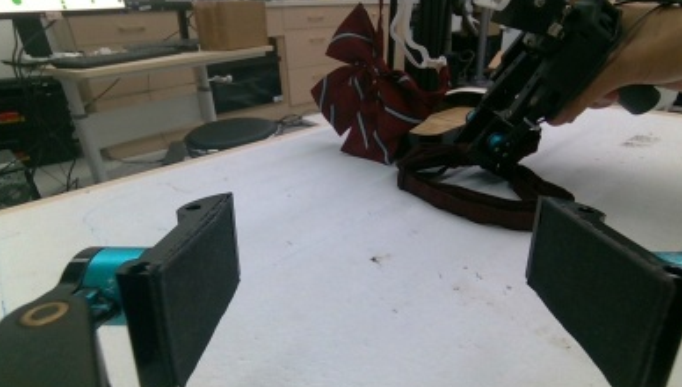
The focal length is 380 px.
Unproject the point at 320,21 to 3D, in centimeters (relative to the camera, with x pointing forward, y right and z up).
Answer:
(284.0, -15.0, 127.7)

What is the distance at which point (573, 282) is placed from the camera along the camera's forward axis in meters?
0.084

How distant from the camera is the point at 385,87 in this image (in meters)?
0.335

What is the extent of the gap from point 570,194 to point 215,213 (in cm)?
25.1

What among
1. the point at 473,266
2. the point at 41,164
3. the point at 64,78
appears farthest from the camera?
the point at 41,164

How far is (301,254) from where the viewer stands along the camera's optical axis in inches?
9.06

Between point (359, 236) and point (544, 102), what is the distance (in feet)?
0.541

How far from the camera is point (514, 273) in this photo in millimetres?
204

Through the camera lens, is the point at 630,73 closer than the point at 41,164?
Yes

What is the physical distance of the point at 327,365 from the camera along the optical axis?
0.512 ft

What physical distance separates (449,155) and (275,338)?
0.668 feet

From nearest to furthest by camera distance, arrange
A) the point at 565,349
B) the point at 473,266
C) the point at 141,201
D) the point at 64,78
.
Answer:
the point at 565,349
the point at 473,266
the point at 141,201
the point at 64,78

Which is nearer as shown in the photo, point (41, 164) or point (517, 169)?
point (517, 169)

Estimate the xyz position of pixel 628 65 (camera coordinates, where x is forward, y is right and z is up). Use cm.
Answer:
(25.4, 19.5, 8.6)

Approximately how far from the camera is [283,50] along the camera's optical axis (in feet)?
8.993

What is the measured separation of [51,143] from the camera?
2070 millimetres

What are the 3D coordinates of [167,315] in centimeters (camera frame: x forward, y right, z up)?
(6.9, -3.1, -2.2)

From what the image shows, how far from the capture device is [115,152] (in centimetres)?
225.8

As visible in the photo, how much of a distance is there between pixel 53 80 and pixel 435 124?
2278mm

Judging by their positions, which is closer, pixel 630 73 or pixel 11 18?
pixel 630 73

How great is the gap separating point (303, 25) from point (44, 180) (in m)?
1.874

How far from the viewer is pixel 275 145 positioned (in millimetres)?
419

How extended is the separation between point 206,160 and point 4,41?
2.470 m
